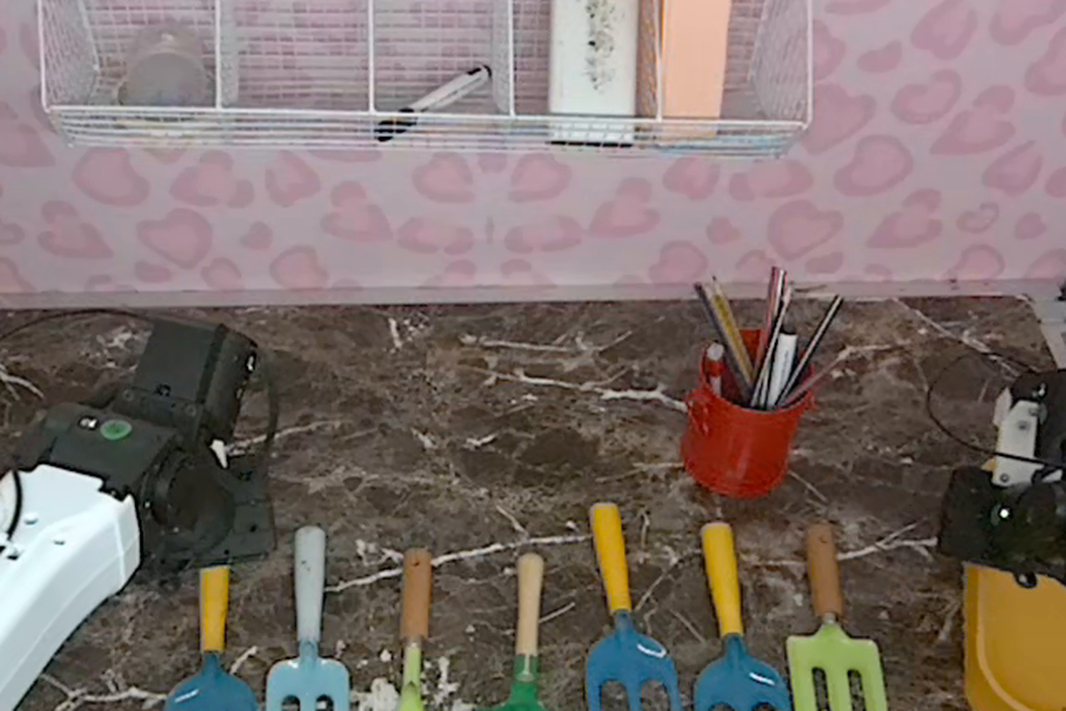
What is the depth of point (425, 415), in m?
1.146
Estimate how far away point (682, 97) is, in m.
0.909
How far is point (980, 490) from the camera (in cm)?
91.3
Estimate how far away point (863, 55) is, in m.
1.073
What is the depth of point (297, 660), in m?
0.977
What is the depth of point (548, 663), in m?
0.978
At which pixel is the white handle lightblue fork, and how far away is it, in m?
(308, 678), 0.972 m
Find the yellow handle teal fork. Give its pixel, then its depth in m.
(205, 695), 0.964 m
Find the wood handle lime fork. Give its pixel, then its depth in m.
(831, 650), 0.985 m
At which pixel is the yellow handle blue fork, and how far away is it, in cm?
(625, 655), 97.9 cm
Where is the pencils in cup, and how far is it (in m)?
(788, 368), 1.036 m
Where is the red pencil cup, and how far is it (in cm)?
(735, 448), 105.0 cm
